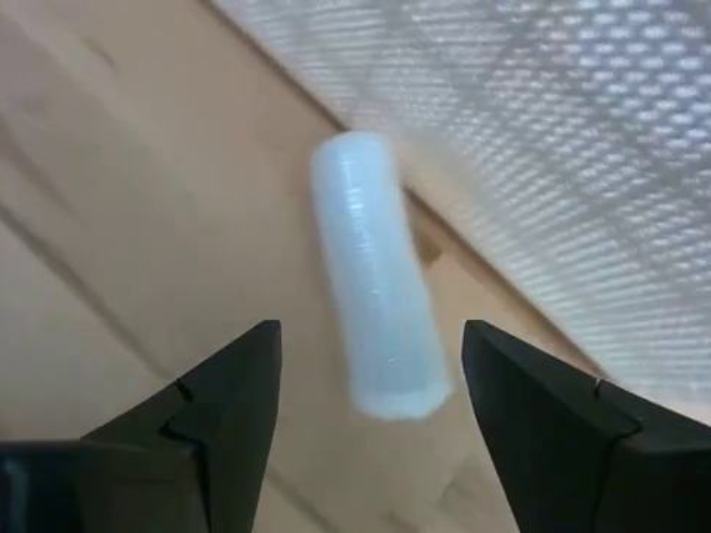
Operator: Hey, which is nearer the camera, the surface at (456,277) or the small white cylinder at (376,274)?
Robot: The small white cylinder at (376,274).
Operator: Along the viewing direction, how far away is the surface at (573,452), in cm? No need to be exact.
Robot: 7 cm.
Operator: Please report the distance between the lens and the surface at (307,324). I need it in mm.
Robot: 135 mm.
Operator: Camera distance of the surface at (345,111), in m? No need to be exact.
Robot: 0.16 m.
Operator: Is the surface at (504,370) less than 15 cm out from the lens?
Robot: Yep.
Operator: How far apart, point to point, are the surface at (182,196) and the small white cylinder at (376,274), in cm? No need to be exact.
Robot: 6 cm.
